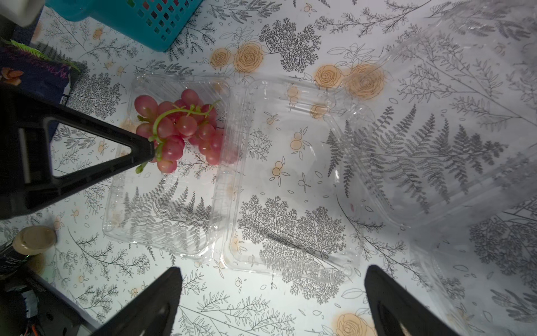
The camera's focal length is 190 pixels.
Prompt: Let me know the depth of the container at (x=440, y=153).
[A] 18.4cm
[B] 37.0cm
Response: [A] 18.4cm

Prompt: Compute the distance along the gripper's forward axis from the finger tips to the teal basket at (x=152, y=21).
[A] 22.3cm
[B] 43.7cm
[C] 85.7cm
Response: [A] 22.3cm

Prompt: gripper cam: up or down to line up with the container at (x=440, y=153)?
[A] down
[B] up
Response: [B] up

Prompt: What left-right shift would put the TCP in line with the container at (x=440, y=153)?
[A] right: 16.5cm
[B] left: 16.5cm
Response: [A] right: 16.5cm

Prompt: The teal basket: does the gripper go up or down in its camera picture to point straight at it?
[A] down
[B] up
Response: [B] up

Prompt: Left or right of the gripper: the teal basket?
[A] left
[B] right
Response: [A] left

